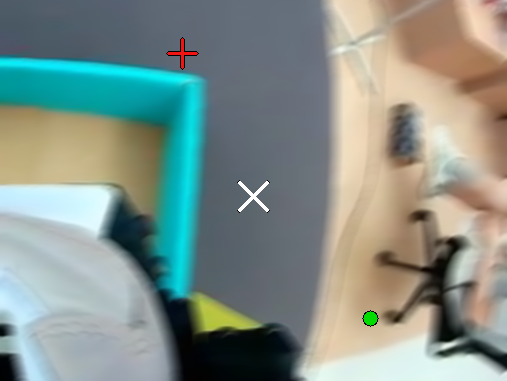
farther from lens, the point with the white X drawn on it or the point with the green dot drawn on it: the point with the green dot drawn on it
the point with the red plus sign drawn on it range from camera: 15 in
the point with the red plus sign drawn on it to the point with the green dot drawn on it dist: 61 in
